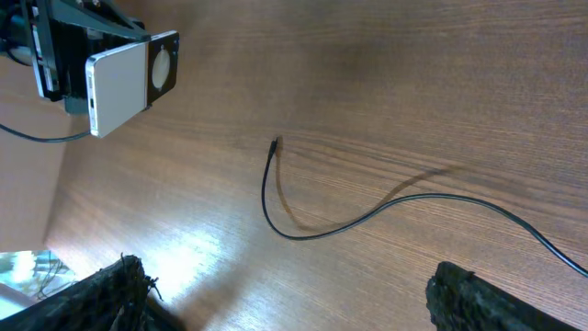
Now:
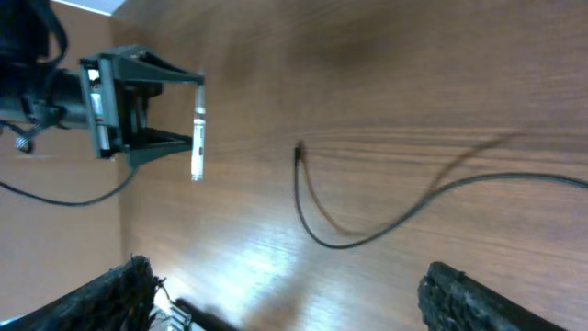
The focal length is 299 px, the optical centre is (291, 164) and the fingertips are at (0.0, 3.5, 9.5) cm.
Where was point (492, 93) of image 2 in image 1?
[450, 131]
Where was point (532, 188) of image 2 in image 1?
[463, 213]
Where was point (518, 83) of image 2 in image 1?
[470, 128]
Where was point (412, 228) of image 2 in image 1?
[361, 231]
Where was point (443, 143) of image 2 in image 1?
[403, 164]
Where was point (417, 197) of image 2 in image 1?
[372, 205]
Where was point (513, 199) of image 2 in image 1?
[447, 219]
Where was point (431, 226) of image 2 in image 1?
[377, 232]
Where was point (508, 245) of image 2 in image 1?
[435, 256]
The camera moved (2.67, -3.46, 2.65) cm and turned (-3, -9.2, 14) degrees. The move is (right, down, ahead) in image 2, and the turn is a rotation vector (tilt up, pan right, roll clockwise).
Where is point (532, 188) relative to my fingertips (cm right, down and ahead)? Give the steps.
In image 1: (463, 213)
Lens distortion: small
Corrected for the turn = (463, 213) rotated by (3, 9.2, -14) degrees = (539, 148)
Disparity in y = 148 − 188 = -40 px
Pixels from centre = 148 − 164 = -16 px
Depth = (focal length × move down − pixels from centre × move ahead) / disparity = (299 × (-3.46) − (-16) × 2.65) / (-40) = (-1034.54 − (-42.4)) / (-40) = -992.14 / (-40) = 24.8 cm
Right of the camera ≈ 20.3 cm
Down from the camera ≈ 2.1 cm
From the fingertips = (right, down, depth) − fingertips = (20.3, 2.1, 24.8) − (0.0, 3.5, 9.5) = (20.3, -1.4, 15.3) cm
Between the fingers? no
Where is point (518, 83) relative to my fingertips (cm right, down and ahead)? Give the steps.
In image 1: (470, 128)
Lens distortion: small
Corrected for the turn = (470, 128) rotated by (3, 9.2, -14) degrees = (526, 53)
Disparity in y = 53 − 83 = -30 px
Pixels from centre = 53 − 164 = -111 px
Depth = (focal length × move down − pixels from centre × move ahead) / disparity = (299 × (-3.46) − (-111) × 2.65) / (-30) = (-1034.54 − (-294.15)) / (-30) = -740.39 / (-30) = 24.7 cm
Right of the camera ≈ 19.1 cm
Down from the camera ≈ -6.8 cm
From the fingertips = (right, down, depth) − fingertips = (19.1, -6.8, 24.7) − (0.0, 3.5, 9.5) = (19.1, -10.3, 15.2) cm
Between the fingers? no
